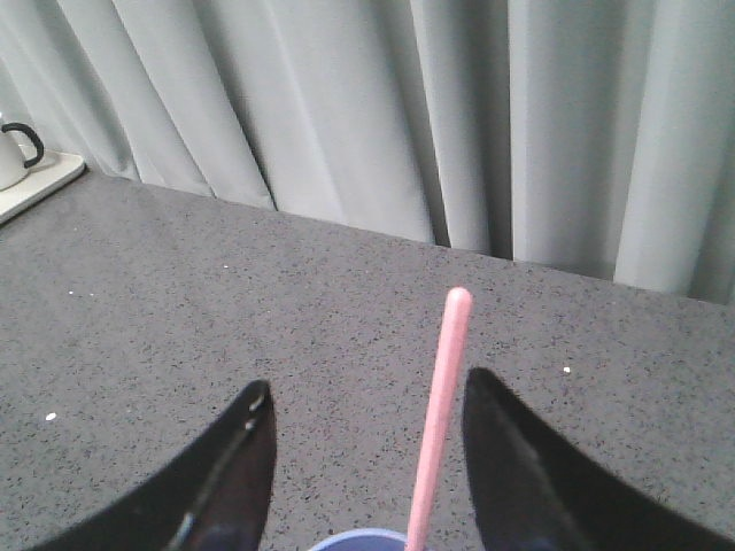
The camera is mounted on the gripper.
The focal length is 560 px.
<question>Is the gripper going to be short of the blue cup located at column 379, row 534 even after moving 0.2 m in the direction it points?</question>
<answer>No.</answer>
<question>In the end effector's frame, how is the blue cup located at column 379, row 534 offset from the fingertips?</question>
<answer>Right by 0.003 m / down by 0.114 m / forward by 0.080 m.</answer>
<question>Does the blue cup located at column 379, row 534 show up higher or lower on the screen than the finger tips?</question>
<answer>Lower.</answer>
